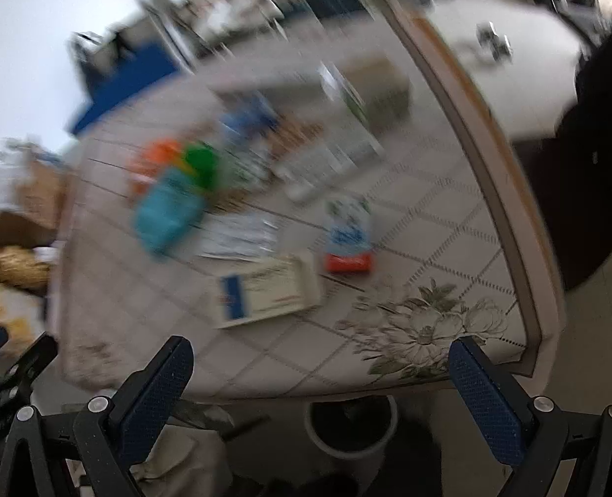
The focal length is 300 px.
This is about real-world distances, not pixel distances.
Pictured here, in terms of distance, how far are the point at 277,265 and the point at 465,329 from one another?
0.243m

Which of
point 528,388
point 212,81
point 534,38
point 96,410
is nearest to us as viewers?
point 96,410

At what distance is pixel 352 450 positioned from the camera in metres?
0.708

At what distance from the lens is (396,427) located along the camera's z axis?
0.665 metres

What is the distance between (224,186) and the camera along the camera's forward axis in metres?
0.462

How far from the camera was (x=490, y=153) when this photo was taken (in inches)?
14.19

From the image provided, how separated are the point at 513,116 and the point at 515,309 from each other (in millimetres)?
1341

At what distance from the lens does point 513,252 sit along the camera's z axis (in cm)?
31.6

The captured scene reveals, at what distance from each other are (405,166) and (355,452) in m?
0.745

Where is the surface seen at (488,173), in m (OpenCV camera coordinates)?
(0.249, -0.104, 0.353)

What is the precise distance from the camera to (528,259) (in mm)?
306

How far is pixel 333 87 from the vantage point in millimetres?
450

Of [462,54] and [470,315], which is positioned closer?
[470,315]

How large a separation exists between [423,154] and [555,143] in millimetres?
726

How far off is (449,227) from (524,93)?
148.8 centimetres

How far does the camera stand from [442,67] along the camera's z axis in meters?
0.428

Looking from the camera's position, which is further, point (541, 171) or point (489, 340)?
point (541, 171)

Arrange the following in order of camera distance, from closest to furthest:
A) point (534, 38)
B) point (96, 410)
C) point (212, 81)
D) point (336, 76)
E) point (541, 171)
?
point (96, 410)
point (336, 76)
point (212, 81)
point (541, 171)
point (534, 38)

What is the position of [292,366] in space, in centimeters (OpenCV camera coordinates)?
(-1.7, 14.4, 35.0)

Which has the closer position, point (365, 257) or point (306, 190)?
point (365, 257)

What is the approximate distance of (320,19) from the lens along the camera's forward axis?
145.2 cm

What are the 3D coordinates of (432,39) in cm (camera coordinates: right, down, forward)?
(24.5, -41.5, 45.6)

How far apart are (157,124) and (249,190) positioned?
0.338 m
